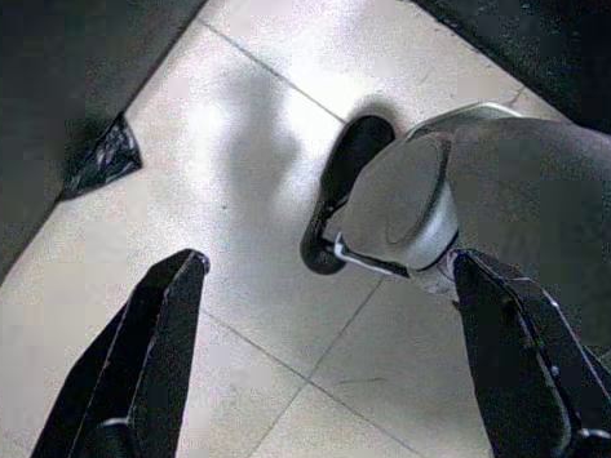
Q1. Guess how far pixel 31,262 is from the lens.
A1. around 60.9 centimeters

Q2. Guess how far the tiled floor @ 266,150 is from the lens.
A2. around 59.7 centimeters

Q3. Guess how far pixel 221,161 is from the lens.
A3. around 59.8 centimeters

